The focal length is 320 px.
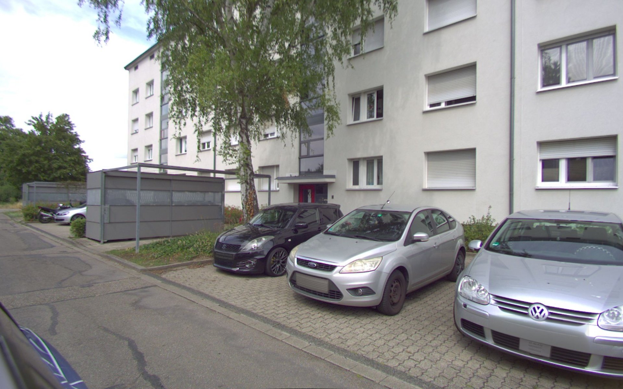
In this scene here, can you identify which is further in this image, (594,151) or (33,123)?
(33,123)

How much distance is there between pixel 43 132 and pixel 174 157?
34.9 feet

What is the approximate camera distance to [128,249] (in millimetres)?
9474

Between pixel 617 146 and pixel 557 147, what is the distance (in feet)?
4.07

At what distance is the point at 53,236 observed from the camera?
42.4 ft

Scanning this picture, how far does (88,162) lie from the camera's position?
87.1 ft

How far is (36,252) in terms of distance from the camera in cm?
895

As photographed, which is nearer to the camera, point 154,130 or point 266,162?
point 266,162

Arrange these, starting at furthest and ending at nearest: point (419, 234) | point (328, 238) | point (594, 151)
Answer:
1. point (594, 151)
2. point (328, 238)
3. point (419, 234)

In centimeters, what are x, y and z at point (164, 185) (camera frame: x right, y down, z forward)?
(-515, -28, 1171)

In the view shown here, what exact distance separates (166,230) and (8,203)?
35533 millimetres

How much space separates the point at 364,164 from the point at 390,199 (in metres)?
2.00

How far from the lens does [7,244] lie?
10429 mm

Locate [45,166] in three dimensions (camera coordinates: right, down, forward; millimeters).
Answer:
(-19416, -1926, 24038)

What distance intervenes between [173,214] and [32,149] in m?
19.4

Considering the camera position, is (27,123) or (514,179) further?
(27,123)

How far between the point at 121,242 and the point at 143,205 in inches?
53.8

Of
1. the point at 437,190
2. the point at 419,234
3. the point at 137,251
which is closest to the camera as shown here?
the point at 419,234

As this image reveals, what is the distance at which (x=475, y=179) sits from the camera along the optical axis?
10710 millimetres

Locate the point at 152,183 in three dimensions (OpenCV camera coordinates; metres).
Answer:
(-5.43, -0.35, 11.40)

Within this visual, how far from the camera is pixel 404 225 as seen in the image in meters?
5.04

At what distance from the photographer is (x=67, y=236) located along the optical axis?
1309 cm

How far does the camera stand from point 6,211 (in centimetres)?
2769
